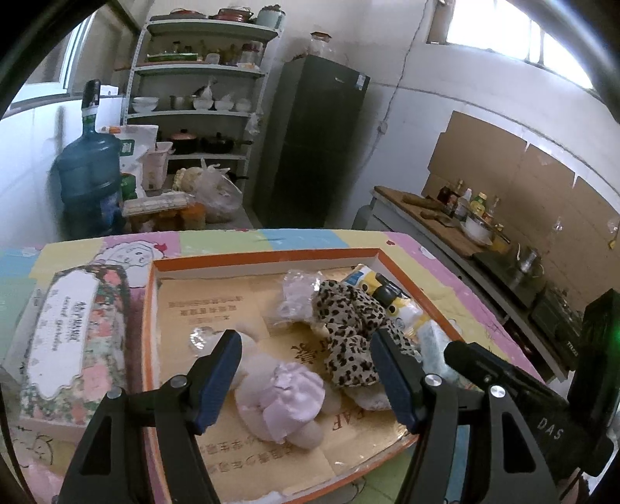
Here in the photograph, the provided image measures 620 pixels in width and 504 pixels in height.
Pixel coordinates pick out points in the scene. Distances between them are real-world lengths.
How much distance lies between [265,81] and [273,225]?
116.0 cm

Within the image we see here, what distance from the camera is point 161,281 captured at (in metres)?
0.210

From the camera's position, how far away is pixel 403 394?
71 mm

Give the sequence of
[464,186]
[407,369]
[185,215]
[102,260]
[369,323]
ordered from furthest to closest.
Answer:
[464,186] > [185,215] > [102,260] > [369,323] > [407,369]

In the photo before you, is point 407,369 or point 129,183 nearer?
point 407,369

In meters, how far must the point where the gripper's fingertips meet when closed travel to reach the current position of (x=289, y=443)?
0.087

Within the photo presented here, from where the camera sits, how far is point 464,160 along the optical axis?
107.0 centimetres

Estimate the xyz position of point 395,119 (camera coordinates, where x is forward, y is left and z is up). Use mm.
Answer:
(1449, -670, 1149)

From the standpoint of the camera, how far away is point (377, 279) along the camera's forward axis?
10.33 inches

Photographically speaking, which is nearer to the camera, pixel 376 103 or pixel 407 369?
pixel 407 369

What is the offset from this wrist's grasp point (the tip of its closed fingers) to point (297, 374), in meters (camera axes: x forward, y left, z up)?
(0.017, 0.007, -0.034)

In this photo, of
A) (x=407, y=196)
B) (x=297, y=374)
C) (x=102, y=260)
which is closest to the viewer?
(x=297, y=374)

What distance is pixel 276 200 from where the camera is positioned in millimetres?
1786

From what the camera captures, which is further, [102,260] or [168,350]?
[102,260]

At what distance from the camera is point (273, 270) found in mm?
270

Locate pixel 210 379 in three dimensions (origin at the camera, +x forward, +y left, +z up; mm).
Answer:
(77, 36, -40)

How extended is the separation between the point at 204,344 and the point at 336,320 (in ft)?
0.333

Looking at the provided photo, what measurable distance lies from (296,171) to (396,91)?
1058 mm

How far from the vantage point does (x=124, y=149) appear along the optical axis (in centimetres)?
71.7

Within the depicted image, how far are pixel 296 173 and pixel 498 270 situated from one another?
4.914 feet

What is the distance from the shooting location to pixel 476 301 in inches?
13.85

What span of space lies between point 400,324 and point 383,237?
0.876 ft

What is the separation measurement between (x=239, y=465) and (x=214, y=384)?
9.2 centimetres

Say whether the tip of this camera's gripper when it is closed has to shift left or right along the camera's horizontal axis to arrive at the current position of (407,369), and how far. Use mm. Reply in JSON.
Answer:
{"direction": "right", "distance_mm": 39}

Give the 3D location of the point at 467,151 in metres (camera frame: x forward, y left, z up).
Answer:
(1.034, -0.946, 0.705)

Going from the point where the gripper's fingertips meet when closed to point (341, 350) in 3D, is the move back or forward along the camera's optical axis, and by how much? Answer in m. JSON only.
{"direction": "forward", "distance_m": 0.029}

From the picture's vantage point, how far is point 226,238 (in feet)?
1.048
